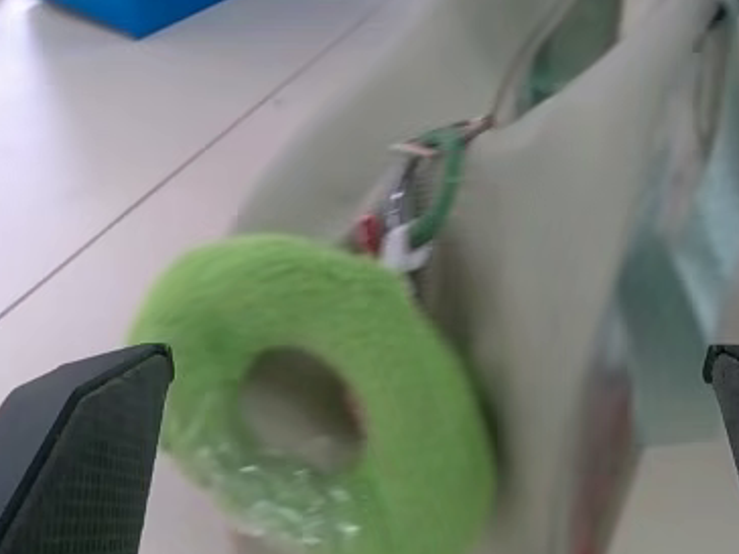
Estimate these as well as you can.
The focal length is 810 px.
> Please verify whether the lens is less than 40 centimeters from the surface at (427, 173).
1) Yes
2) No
1
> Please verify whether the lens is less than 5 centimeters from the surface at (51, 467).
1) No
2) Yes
1
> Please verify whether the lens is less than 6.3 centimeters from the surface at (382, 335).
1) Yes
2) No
2
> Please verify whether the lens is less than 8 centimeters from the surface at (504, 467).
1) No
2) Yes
1
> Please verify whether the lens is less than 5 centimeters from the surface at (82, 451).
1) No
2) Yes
1
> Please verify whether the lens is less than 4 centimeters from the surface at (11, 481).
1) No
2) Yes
1
